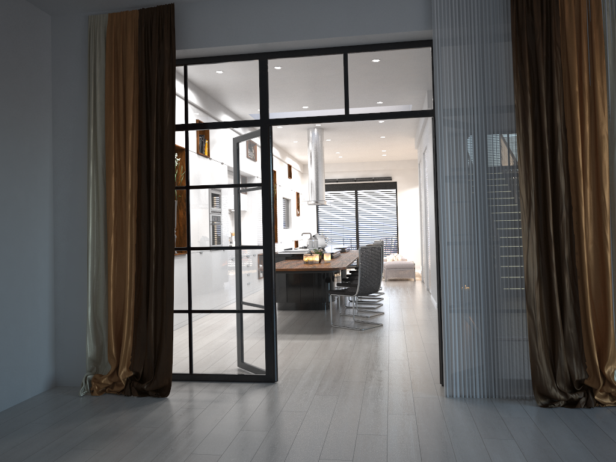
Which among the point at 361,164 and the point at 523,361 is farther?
the point at 361,164

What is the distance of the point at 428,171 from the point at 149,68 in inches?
236

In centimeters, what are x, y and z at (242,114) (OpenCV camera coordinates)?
(-54, -85, 442)

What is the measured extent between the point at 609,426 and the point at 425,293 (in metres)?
6.81

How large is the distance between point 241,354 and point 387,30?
2.80 metres

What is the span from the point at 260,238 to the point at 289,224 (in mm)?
10703

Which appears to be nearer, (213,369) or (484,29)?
(484,29)

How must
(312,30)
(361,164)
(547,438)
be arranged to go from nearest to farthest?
(547,438), (312,30), (361,164)

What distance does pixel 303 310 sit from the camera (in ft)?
27.0

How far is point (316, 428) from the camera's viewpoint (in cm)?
331

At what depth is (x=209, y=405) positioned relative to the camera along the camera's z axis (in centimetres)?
380

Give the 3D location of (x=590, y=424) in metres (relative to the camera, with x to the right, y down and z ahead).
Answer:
(1.73, 1.27, 3.26)

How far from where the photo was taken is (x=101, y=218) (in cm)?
427

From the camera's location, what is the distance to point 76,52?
4.42 meters

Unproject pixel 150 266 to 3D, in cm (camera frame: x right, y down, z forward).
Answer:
(-121, 38, 411)

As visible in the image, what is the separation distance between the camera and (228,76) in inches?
175

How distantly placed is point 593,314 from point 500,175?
1.14 metres

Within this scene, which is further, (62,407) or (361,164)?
(361,164)

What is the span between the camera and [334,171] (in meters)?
16.9

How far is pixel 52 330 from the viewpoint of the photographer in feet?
14.3

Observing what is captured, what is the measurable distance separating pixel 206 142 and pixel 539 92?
2587mm

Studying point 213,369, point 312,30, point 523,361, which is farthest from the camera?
point 213,369

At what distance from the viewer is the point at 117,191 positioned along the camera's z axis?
427 centimetres
